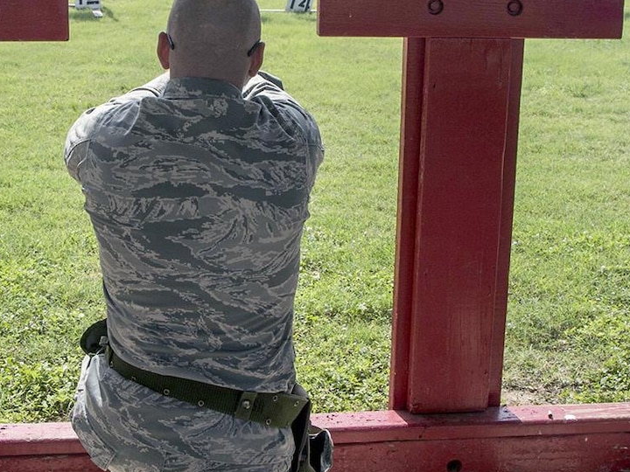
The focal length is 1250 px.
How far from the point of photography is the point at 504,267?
430 cm

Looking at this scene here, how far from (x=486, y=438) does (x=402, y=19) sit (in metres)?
1.44

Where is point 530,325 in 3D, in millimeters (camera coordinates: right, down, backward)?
(1033, 435, -6309)

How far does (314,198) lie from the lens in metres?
8.34

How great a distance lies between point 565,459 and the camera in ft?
14.5

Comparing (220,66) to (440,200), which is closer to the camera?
(220,66)

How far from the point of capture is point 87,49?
40.3 ft

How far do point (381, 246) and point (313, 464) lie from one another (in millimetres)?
4240

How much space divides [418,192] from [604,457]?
1.13 metres

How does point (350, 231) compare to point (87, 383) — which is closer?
point (87, 383)

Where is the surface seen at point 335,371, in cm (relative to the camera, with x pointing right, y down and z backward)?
(8, 59, -550)

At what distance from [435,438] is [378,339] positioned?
1690mm

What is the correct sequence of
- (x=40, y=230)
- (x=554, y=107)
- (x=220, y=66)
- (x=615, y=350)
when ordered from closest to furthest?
(x=220, y=66), (x=615, y=350), (x=40, y=230), (x=554, y=107)

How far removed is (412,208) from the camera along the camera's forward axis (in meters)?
4.24

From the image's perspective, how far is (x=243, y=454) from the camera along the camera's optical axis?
9.69ft

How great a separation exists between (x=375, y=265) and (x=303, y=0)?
224 centimetres

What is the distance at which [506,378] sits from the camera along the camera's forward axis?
5.65 meters

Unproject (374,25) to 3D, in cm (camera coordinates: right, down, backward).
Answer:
(18, -64, -388)

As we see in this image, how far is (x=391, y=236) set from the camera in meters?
7.60

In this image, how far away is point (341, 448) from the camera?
13.7ft

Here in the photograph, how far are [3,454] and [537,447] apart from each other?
180 centimetres

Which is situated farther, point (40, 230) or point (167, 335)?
point (40, 230)

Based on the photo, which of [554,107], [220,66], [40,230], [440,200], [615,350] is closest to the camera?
[220,66]
